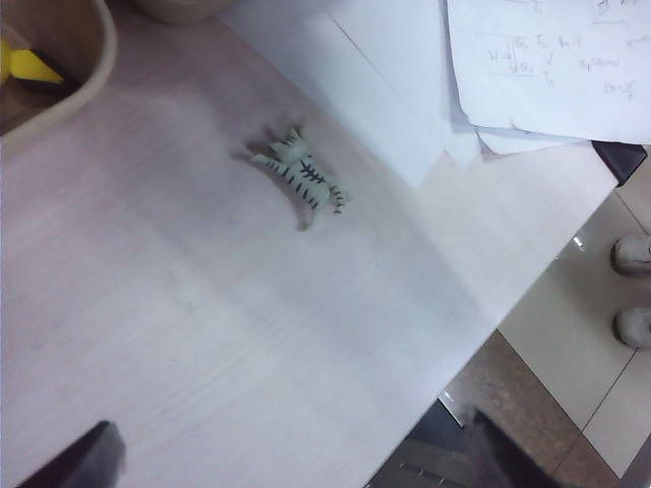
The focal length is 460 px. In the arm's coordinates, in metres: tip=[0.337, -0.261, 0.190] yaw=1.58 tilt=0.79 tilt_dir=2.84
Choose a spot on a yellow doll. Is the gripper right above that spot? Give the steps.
Yellow doll: pixel (23, 68)
Spot straight below the gripper: (226, 383)
Offset right in the picture ≈ -0.107 m
Offset up in the picture ≈ 0.144 m
Picture right, in the arm's axes = (cos(yaw), sin(yaw)) = (cos(1.58), sin(1.58)) = (-0.009, 1.000)
Picture up, in the arm's axes = (-sin(yaw), cos(yaw)) = (-1.000, -0.009)
Move = offset right · picture right + offset up · picture up = -0.107 · (-0.009, 1.000) + 0.144 · (-1.000, -0.009) = (-0.143, -0.108) m
New position = tip + move = (0.337, -0.261) + (-0.143, -0.108) = (0.194, -0.369) m
Length of the move = √((-0.143)² + (-0.108)²) = 0.179 m
Lined up (within 0.02 m)? 0.179 ≥ 0.02, so no
